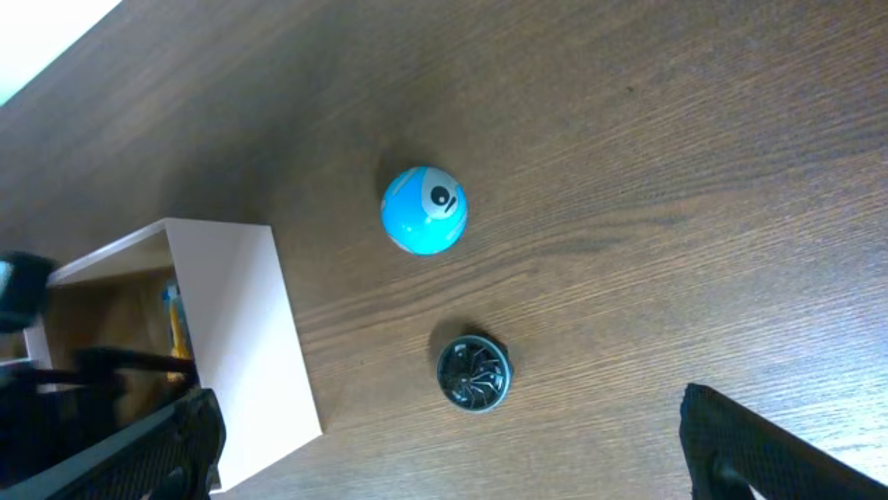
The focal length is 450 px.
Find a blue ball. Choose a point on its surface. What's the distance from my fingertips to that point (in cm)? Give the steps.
Where the fingertips would meet: at (439, 413), depth ≈ 9.5 cm
Blue ball: at (423, 209), depth ≈ 28.9 cm
Forward = object depth − fingertip depth = 28.9 − 9.5 = 19.4 cm
Right of the fingertips ≈ -1.0 cm
Down from the fingertips ≈ -6.0 cm
Total distance = √(forward² + right² + down²) = √(19.4² + (-1.0)² + (-6.0)²) = 20.3 cm
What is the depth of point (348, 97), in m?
0.377
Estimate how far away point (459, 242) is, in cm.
33.9
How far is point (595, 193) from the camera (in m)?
0.303
